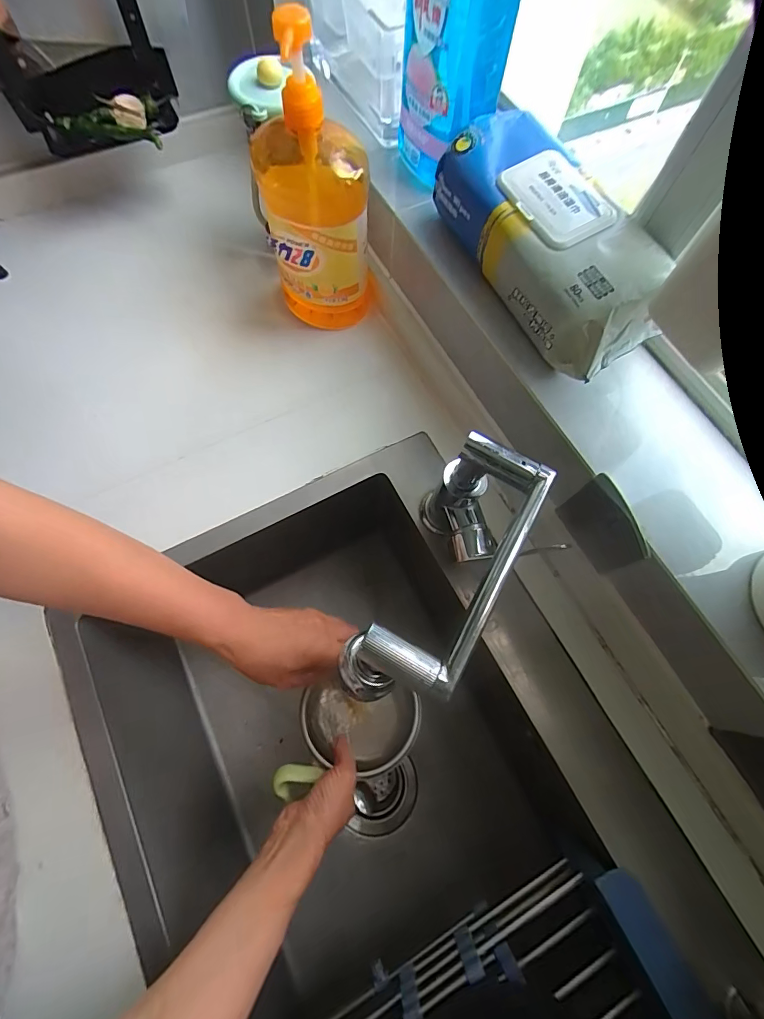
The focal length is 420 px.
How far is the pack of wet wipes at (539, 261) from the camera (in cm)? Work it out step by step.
Opposite edges: (473, 122), (636, 347)
Real span ≈ 24.7 cm
Apparent span = √((636 - 473)² + (347 - 122)²) = 278 px
Depth = focal length · real span / apparent span = 420 · 24.7 / 278 = 37.3 cm
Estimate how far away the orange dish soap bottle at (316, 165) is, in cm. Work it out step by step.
Opposite edges: (273, 12), (355, 325)
Real span ≈ 34.4 cm
Apparent span = √((355 - 273)² + (325 - 12)²) = 324 px
Depth = focal length · real span / apparent span = 420 · 34.4 / 324 = 44.6 cm
